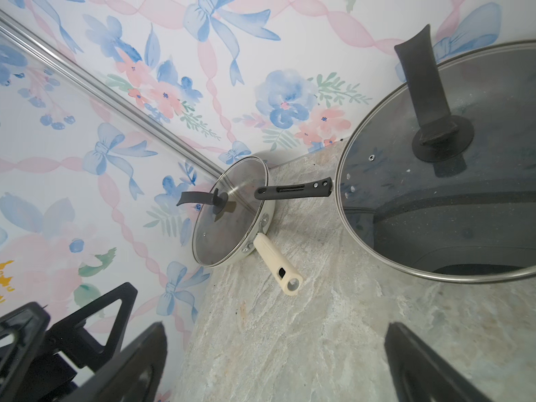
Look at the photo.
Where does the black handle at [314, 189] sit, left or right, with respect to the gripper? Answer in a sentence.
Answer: The lateral correction needed for the black handle at [314, 189] is to the right.
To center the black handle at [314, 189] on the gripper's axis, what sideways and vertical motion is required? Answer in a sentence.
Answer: Aligning the claw with the black handle at [314, 189] in the gripper's frame takes 0.059 meters to the right and 0.079 meters down.
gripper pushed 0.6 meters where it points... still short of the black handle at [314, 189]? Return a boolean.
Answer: False
